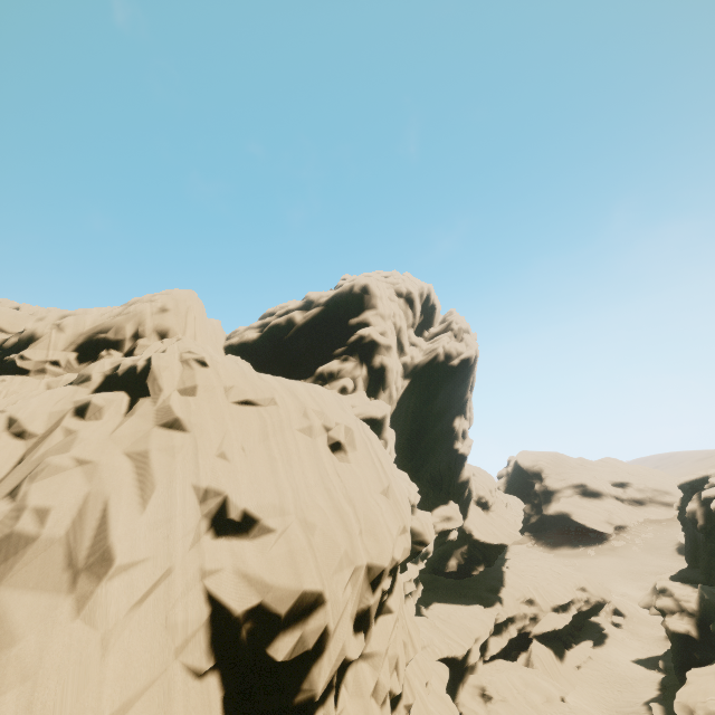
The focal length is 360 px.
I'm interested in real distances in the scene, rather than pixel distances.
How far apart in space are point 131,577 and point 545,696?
38970 mm

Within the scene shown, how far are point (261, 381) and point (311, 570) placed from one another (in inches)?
315

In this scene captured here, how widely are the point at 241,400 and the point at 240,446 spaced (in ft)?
7.37

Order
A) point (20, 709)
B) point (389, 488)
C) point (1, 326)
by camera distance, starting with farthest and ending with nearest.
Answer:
point (1, 326)
point (389, 488)
point (20, 709)

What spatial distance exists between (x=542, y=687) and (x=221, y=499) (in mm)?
37527

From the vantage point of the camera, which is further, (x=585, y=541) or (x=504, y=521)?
(x=585, y=541)

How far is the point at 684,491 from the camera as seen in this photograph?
44.0 metres

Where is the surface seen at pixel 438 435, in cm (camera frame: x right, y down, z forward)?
(957, 918, 4225)

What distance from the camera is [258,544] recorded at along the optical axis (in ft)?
35.0

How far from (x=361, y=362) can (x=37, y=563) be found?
24.7 metres

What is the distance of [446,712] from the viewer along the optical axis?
67.8 feet

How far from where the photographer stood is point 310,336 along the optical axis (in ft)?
107

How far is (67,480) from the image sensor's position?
9.51 m

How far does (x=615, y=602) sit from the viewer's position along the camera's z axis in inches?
2005

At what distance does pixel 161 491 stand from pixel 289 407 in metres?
6.38

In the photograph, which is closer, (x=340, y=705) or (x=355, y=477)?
(x=340, y=705)

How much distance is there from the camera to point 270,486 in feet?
38.7

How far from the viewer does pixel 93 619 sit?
23.1 ft

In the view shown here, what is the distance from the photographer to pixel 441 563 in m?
45.4

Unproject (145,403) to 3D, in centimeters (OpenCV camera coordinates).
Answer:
(-756, 166, 1277)

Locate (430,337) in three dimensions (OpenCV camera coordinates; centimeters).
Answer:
(906, -242, 4428)

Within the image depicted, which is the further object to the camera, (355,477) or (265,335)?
(265,335)

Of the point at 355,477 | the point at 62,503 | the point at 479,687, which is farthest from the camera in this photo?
the point at 479,687
